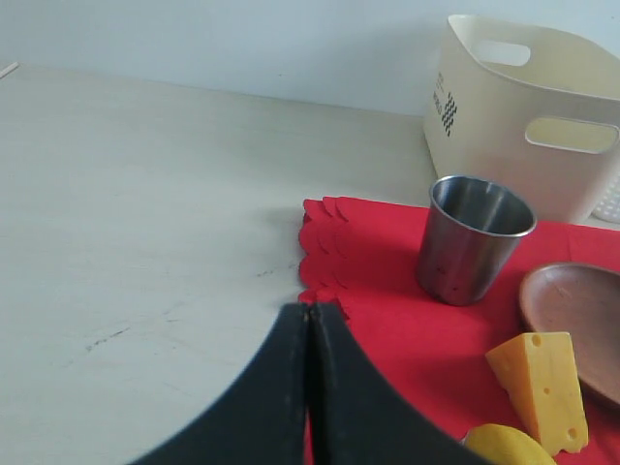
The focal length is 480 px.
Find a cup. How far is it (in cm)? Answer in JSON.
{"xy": [473, 236], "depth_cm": 31.7}
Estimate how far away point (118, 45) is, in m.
0.629
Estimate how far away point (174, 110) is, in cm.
58.9
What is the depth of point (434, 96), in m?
0.568
